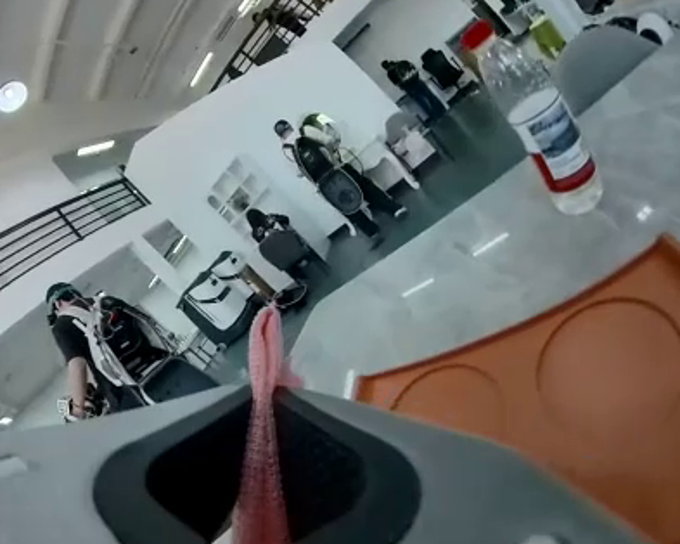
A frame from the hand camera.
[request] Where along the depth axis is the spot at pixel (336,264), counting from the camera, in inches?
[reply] ~118.7 inches
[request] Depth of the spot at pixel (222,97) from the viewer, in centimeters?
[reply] ~278.8 centimeters
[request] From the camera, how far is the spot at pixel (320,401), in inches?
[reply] ~3.8 inches
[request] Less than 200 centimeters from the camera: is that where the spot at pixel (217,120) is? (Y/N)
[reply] N
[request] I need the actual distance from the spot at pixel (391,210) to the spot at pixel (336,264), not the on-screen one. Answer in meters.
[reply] ~0.849 meters
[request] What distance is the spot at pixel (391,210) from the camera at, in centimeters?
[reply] ~286.2 centimeters
